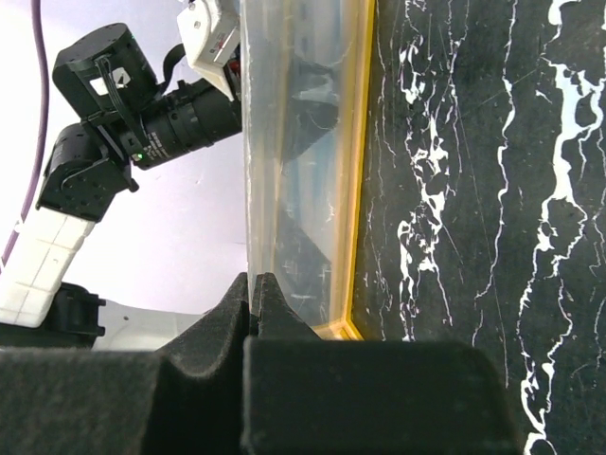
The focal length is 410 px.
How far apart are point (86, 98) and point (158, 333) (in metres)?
0.35

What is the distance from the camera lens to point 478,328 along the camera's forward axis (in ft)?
0.90

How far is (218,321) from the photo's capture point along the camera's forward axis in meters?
0.09

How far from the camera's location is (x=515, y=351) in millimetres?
247

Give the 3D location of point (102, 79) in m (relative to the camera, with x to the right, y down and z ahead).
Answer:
(-0.157, -0.116, 0.312)

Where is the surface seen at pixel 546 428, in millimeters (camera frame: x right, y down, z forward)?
(135, 112, 234)

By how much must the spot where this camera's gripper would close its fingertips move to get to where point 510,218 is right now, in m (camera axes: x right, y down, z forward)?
(0.133, -0.024, 0.088)

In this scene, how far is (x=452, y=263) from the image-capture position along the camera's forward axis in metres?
0.29

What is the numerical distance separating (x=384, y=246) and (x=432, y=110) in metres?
0.14

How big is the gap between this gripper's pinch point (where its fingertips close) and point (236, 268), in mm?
846

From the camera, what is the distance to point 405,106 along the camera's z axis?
12.50 inches

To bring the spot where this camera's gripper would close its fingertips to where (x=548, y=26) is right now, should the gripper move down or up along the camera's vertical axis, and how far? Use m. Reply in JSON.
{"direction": "up", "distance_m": 0.113}

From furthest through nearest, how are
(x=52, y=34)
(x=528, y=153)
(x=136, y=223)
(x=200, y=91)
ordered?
(x=136, y=223) → (x=52, y=34) → (x=200, y=91) → (x=528, y=153)

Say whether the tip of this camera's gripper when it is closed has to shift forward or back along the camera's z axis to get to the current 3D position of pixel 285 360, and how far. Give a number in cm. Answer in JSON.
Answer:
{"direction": "back", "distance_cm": 11.6}

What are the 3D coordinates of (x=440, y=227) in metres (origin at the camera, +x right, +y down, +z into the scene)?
(0.097, 0.000, 0.299)

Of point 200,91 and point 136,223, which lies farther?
point 136,223

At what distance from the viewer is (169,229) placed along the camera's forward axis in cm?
89.6

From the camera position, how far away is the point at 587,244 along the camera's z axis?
7.71 inches

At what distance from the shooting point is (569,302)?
20.9cm

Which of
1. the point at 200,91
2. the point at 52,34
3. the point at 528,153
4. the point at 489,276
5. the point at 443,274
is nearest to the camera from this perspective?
the point at 528,153

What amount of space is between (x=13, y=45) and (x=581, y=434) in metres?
0.93

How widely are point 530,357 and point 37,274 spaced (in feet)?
1.45

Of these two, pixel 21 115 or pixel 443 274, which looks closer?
pixel 443 274

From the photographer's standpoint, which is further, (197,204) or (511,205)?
(197,204)

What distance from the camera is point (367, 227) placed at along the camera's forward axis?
0.41 metres

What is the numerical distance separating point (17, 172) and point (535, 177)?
2.873ft

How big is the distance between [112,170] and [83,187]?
0.03 m
